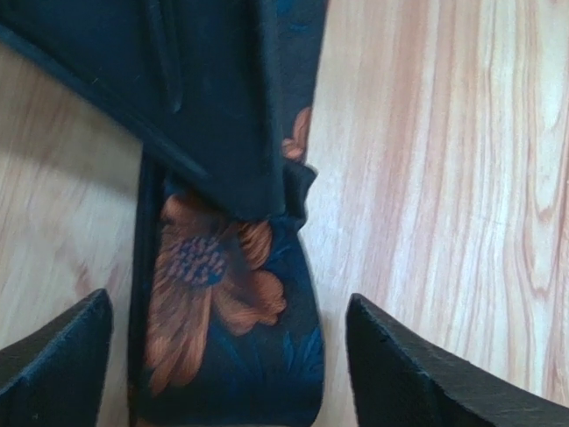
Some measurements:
Prompt: I'd like the distance from the camera to the fabric at pixel <224, 326>. Measure in m.
Response: 0.133

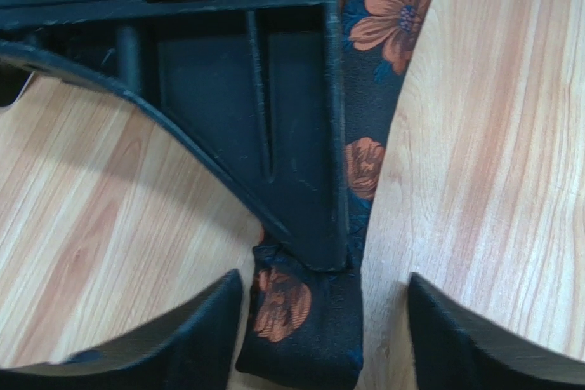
Prompt: I'd like the distance from the camera to the fabric at pixel <301, 350>. Measure in m.
Response: 0.123

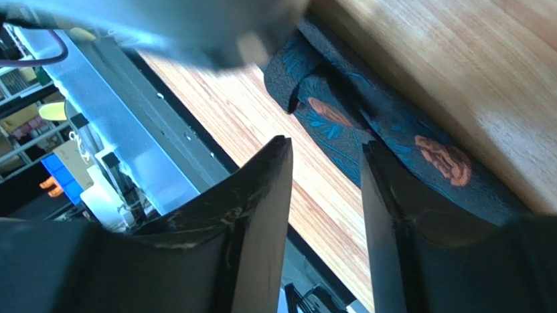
Prompt: I'd like the distance from the camera to the fabric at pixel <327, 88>. Measure in m.
Response: 0.150

